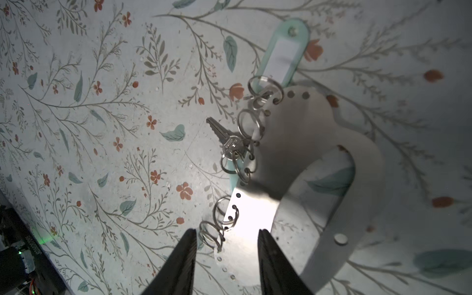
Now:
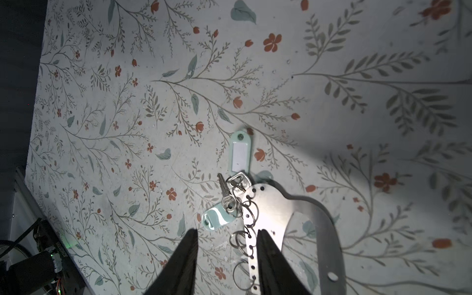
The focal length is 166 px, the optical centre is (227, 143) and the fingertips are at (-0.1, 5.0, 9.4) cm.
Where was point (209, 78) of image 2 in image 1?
[259, 8]
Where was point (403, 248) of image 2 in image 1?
out of view
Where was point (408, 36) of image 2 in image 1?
out of view
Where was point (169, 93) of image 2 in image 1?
[185, 36]
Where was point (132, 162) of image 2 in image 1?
[124, 142]
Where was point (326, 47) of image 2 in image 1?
out of view
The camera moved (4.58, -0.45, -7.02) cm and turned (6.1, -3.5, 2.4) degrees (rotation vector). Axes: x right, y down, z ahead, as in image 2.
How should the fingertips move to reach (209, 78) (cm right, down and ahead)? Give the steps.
Same point in image 1: (259, 8)
Lens distortion: small
With the camera's turn undone = (259, 8) rotated by (-6.1, 3.5, -2.4) degrees = (262, 32)
Parallax in x = 262 - 209 = 53 px
Pixels from centre = 262 - 227 = 35 px
Depth = (focal length * move right - pixels from centre * move ahead) / parallax = (166 * 4.58 - 35 * (-7.02)) / 53 = (760.28 - (-245.7)) / 53 = 1005.98 / 53 = 19.0 cm
Right of the camera ~ -2.1 cm
Down from the camera ~ -7.0 cm
From the fingertips = (right, down, depth) - fingertips = (-2.1, -7.0, 19.0) - (-0.1, 5.0, 9.4) = (-2.0, -12.0, 9.6) cm
Between the fingers? no
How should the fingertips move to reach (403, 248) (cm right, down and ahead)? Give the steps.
Same point in image 1: out of view, so can't triangulate
Depth by eye ~ 12.2 cm
Right of the camera ~ 13.0 cm
Down from the camera ~ 7.3 cm
From the fingertips = (right, down, depth) - fingertips = (13.0, 7.3, 12.2) - (-0.1, 5.0, 9.4) = (13.1, 2.3, 2.8) cm
Between the fingers? no
